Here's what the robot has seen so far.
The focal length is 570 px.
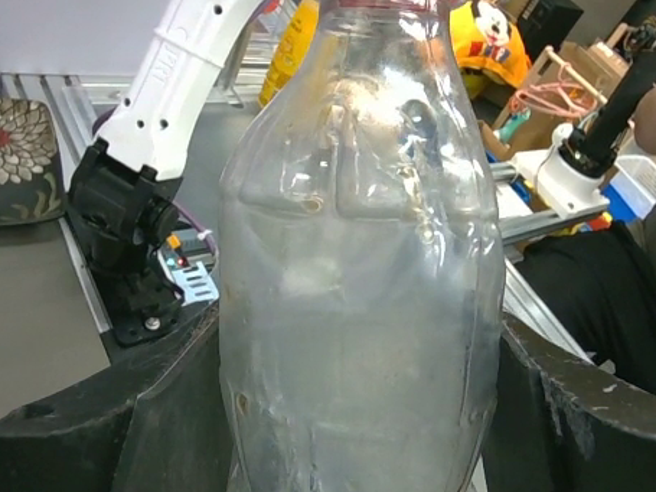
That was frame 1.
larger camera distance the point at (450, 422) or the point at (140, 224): point at (140, 224)
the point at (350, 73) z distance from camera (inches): 3.8
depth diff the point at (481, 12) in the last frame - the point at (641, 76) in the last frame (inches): 76.9
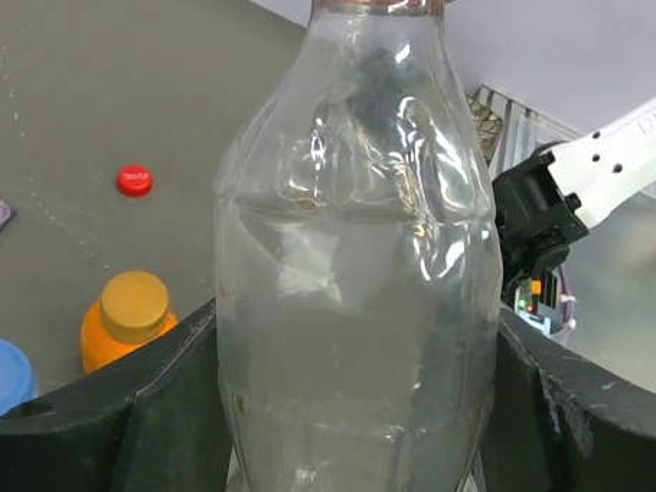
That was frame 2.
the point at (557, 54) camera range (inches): 28.0
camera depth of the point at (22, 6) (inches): 23.6
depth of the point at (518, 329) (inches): 4.4
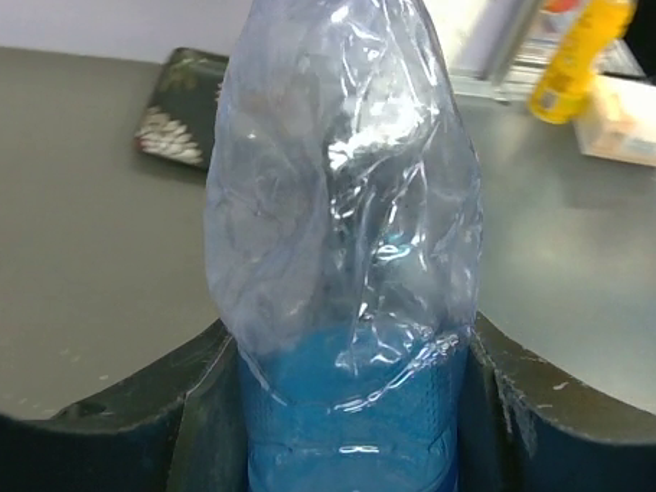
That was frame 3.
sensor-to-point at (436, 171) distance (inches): 3.7
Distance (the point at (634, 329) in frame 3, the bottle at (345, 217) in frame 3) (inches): 24.4
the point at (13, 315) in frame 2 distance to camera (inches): 17.0
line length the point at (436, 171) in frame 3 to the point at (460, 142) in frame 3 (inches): 0.4
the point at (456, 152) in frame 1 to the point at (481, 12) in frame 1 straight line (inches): 118.8
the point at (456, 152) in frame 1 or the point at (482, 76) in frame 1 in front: point at (456, 152) in frame 1
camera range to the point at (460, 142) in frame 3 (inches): 3.9
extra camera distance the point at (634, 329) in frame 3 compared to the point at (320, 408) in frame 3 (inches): 20.1
